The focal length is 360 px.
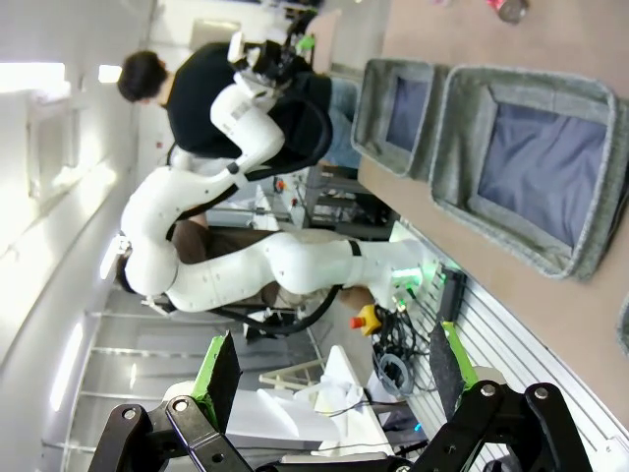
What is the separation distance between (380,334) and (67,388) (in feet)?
10.280

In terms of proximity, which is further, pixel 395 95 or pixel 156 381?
pixel 156 381

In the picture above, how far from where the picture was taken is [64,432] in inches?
91.09

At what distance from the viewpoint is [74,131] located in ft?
8.600

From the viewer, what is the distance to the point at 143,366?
11.097 feet

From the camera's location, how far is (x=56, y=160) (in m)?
2.335

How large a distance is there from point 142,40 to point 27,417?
5.176m

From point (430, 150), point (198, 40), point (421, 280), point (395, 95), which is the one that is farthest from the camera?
point (198, 40)

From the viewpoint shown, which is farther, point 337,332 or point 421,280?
point 337,332

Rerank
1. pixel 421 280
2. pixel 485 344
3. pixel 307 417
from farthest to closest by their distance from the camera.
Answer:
pixel 307 417
pixel 421 280
pixel 485 344

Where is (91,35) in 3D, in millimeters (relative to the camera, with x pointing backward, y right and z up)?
(-2586, -2125, 2022)

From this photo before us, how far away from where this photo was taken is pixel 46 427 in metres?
2.059

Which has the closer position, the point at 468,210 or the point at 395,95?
the point at 468,210

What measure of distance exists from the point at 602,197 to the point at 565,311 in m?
0.168

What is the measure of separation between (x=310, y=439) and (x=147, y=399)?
287.5 cm

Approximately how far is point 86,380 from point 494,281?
367.2cm

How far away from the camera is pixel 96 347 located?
3298mm

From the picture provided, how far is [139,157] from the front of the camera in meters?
4.923

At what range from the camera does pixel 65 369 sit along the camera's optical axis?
2580mm

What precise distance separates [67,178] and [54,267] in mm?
787

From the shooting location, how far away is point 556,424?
0.072 metres

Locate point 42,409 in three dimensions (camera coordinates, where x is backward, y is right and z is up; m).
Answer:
(-2.065, -2.140, -1.303)

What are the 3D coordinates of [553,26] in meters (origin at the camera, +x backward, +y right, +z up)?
(-0.357, 0.342, 0.311)
